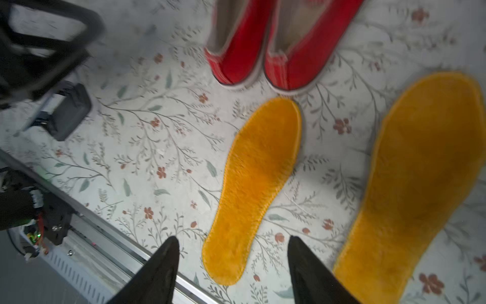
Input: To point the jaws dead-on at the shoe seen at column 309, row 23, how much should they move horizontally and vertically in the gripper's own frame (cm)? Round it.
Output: Shift 7 cm to the right and 11 cm up.
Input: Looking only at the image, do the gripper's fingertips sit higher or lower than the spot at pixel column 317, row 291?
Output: In the image, the gripper's fingertips appear higher than the spot at pixel column 317, row 291.
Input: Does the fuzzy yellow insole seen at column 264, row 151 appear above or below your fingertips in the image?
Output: The fuzzy yellow insole seen at column 264, row 151 appears above the fingertips in the image.
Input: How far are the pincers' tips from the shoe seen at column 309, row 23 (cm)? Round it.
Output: I estimate 18 cm.
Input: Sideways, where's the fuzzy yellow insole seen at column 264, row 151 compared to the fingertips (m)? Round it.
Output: 0.03 m to the right, more or less.
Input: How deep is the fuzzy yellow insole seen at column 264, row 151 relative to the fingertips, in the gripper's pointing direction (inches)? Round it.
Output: 5 in or so.
